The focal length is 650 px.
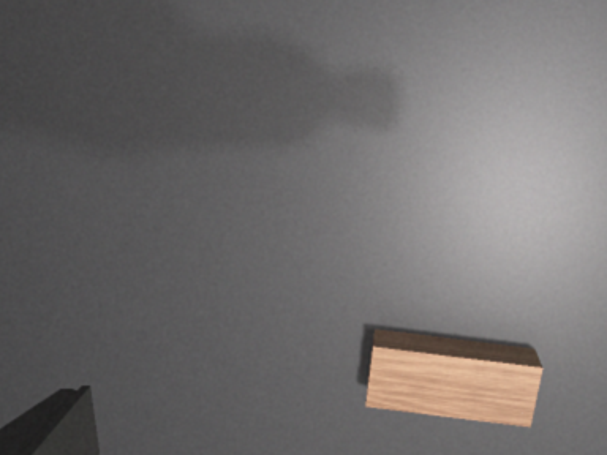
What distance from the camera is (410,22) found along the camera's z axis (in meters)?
0.290

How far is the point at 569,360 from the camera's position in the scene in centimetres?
32.9

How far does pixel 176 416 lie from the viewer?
1.222 feet

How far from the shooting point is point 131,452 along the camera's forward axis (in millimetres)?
384

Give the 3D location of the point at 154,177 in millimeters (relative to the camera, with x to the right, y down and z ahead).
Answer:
(-73, -25, 331)

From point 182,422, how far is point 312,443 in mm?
73

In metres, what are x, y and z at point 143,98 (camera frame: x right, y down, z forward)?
(-0.076, -0.062, 0.319)

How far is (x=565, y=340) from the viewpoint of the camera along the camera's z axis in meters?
0.326

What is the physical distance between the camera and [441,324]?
333mm

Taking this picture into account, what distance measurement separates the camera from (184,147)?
324mm

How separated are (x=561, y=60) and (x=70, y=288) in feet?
0.893

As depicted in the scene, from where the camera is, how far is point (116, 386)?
0.372 meters
